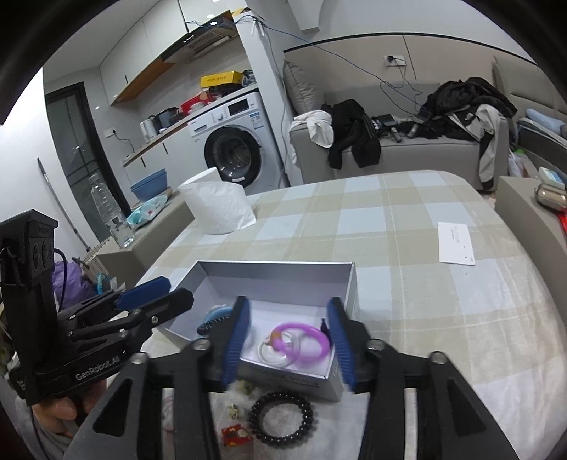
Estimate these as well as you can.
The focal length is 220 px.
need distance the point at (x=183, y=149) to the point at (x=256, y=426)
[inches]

73.8 inches.

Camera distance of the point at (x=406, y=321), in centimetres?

17.4 centimetres.

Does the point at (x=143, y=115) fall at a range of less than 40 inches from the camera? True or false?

False.

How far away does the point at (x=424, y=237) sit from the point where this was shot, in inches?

9.9 inches.

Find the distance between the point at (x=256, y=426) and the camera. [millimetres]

128 millimetres.

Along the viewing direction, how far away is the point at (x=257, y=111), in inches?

46.6 inches.

